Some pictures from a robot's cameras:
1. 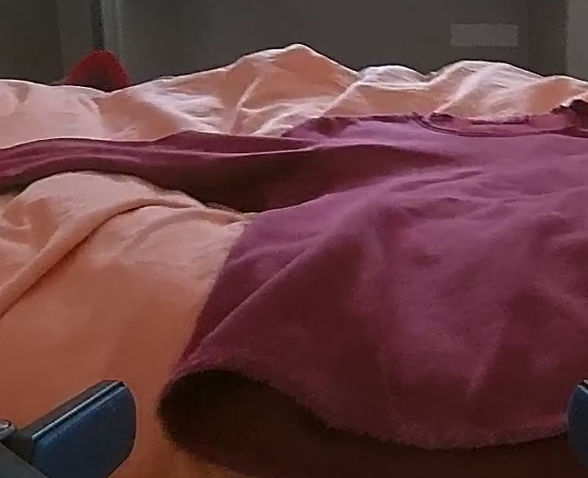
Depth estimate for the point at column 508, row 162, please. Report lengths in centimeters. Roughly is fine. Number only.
52
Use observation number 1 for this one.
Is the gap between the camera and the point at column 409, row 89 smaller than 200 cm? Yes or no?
Yes.
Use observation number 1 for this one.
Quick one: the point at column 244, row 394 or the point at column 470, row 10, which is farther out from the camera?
point at column 470, row 10
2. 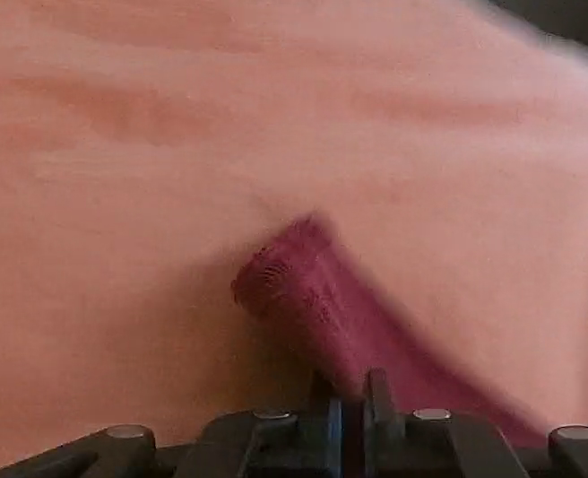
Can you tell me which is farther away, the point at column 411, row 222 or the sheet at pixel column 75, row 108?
point at column 411, row 222
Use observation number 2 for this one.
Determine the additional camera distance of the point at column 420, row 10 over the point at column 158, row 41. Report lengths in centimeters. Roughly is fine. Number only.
13
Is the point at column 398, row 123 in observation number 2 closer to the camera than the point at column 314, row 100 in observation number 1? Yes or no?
Yes.
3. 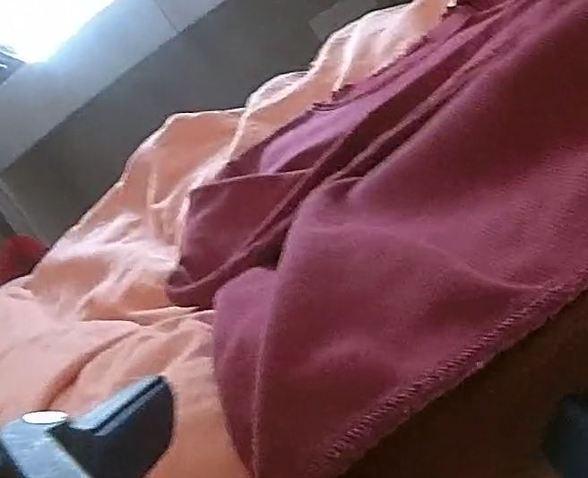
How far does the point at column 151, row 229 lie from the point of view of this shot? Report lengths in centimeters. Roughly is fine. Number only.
68
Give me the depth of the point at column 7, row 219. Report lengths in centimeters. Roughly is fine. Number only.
169
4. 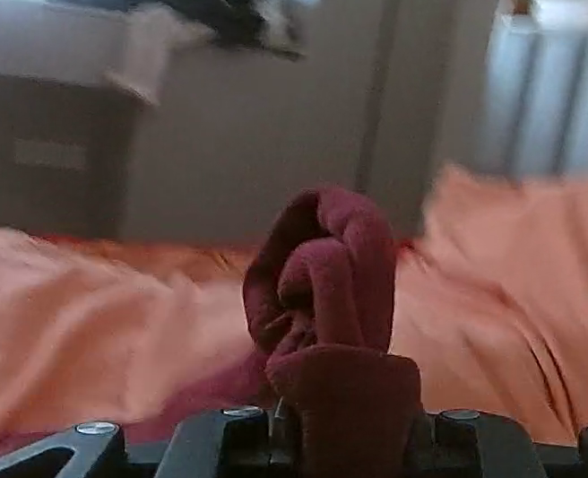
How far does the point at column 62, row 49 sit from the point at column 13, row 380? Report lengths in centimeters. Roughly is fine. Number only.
139
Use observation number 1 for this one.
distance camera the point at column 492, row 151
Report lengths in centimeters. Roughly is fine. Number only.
55
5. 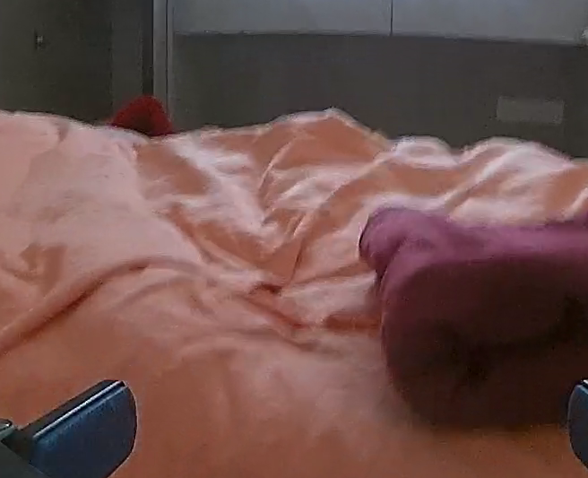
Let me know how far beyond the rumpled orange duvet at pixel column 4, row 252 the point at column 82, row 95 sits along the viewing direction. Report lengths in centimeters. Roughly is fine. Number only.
201
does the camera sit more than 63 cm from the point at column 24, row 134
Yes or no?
Yes.
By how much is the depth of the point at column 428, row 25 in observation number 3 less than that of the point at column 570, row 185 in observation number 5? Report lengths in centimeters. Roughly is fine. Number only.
9
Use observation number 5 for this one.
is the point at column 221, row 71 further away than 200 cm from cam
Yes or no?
Yes.
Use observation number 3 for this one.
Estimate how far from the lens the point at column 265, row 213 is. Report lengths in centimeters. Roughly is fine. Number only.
45
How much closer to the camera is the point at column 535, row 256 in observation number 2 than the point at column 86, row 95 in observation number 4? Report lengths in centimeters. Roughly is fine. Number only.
185
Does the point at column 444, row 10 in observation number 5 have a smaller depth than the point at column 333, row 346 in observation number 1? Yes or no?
No.
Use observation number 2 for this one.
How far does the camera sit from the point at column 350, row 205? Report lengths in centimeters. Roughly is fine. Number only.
25
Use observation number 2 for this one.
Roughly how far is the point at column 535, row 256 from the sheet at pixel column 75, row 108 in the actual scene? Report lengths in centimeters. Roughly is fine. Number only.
21
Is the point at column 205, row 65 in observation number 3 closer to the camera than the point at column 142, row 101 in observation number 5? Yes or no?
No.
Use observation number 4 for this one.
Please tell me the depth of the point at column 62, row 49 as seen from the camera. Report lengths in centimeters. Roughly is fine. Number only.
162
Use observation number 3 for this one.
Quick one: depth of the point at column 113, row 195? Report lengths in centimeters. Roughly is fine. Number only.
83
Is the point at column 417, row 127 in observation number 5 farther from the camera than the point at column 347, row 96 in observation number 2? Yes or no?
Yes.
